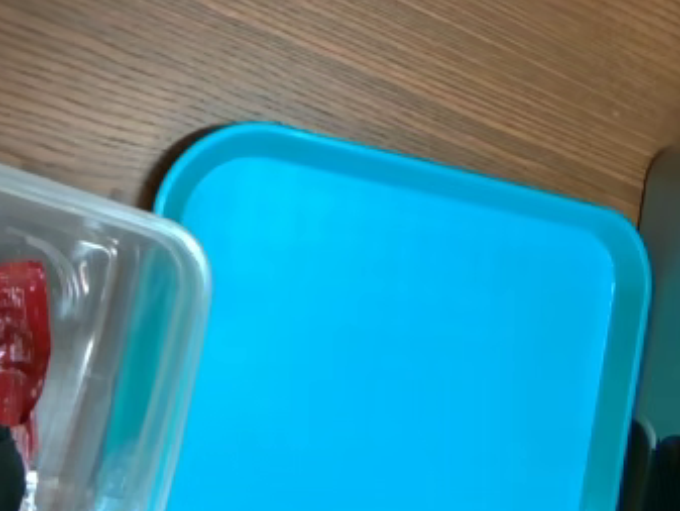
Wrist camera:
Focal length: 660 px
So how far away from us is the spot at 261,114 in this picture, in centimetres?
30.4

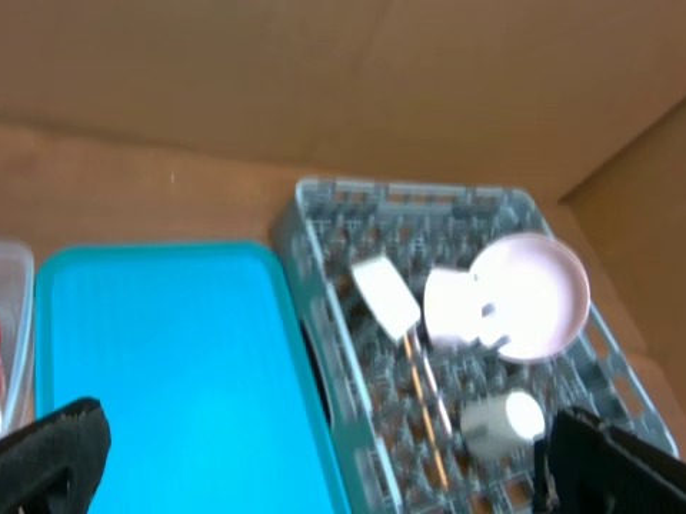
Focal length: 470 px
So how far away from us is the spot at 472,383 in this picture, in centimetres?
67.9

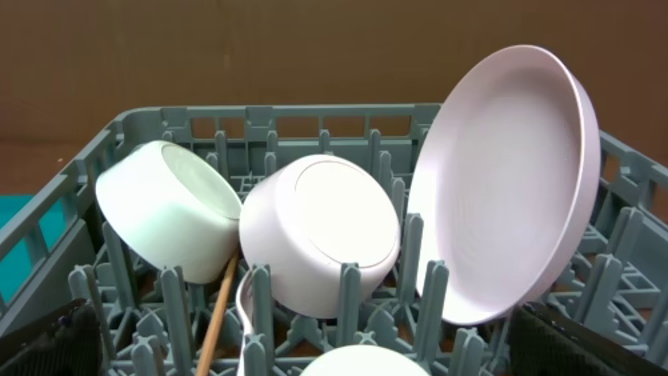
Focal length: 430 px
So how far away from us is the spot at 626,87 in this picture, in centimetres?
59.3

